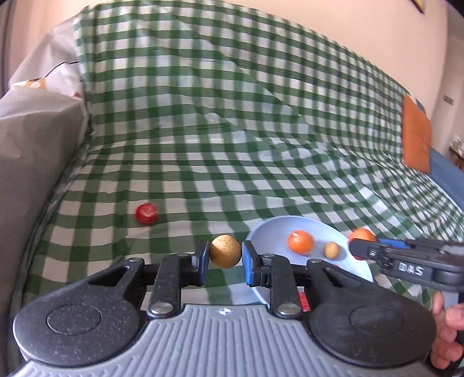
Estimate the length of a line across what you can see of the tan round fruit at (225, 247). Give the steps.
Real size: about 2.3 cm
Endpoints: (225, 235), (225, 268)
Size in the image = 268 - 235 = 33 px
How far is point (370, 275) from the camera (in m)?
0.251
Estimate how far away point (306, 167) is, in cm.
55.9
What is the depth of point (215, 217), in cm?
34.4
